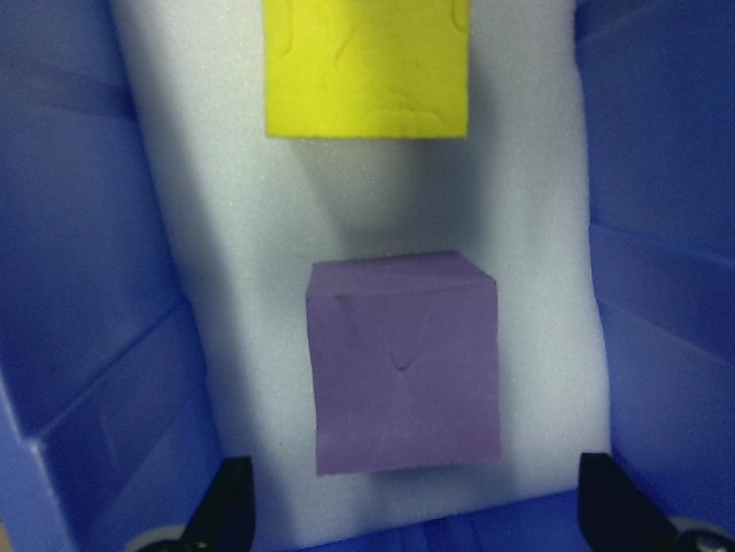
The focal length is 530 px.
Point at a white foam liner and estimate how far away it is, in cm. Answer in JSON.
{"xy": [184, 173], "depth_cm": 21.3}
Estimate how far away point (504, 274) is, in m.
0.227
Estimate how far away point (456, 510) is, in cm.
24.7
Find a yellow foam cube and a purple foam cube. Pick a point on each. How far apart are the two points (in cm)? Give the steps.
Yellow foam cube: pixel (365, 67), depth: about 14.7 cm
Purple foam cube: pixel (403, 362), depth: about 16.5 cm
Gap across the image: about 8.5 cm
Depth gap = 16.5 - 14.7 = 1.8 cm
Straight-line distance = sqrt(gap across the image^2 + depth gap^2) = sqrt(8.5^2 + 1.8^2) = 8.7 cm
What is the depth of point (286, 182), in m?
0.217
